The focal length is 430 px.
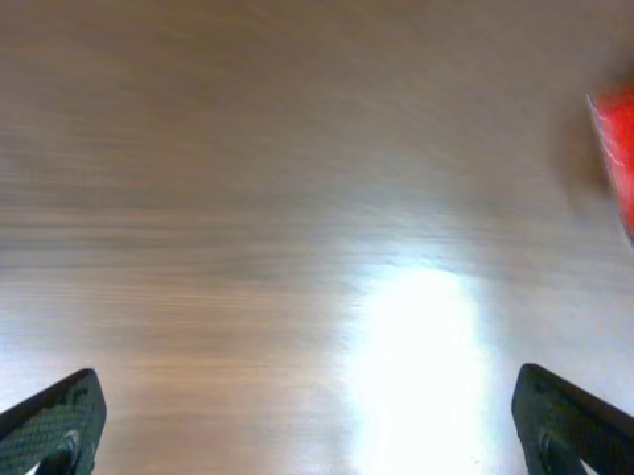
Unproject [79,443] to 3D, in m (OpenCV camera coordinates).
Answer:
(-0.048, 0.042, 0.085)

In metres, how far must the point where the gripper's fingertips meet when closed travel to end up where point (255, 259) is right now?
0.12

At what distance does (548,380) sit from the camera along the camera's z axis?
0.08 meters

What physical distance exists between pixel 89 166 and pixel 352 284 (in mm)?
136

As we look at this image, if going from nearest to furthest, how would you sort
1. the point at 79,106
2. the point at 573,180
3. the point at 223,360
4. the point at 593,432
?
1. the point at 593,432
2. the point at 79,106
3. the point at 573,180
4. the point at 223,360

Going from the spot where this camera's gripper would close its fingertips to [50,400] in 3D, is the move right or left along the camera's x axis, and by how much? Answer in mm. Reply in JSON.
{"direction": "left", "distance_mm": 46}

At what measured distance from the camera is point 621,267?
0.827ft

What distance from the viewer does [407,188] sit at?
0.672 feet

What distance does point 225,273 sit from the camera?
21.3cm

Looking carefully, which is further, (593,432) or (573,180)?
(573,180)

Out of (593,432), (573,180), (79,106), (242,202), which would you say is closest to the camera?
(593,432)

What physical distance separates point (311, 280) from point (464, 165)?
0.308 ft

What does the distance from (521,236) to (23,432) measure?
0.743ft

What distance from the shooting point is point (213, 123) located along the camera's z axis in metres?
0.18

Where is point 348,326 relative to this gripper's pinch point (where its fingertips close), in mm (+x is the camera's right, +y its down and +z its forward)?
(20, 16, 147)

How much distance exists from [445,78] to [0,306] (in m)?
0.23

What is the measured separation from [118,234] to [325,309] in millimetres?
111

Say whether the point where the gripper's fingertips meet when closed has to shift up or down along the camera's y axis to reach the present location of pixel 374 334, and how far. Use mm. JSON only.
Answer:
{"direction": "down", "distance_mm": 22}

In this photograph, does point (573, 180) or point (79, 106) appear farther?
point (573, 180)

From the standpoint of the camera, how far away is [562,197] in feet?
0.72

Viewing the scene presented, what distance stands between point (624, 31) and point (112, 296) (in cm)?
26.1

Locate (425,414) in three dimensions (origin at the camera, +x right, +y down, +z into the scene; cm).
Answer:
(7.5, 12.2, 29.3)

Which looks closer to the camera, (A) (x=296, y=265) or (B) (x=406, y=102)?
(B) (x=406, y=102)

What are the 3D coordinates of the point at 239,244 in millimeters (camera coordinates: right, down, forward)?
(-37, 3, 206)

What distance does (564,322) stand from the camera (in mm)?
268

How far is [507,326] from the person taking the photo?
0.26 meters

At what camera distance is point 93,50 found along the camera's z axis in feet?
0.51
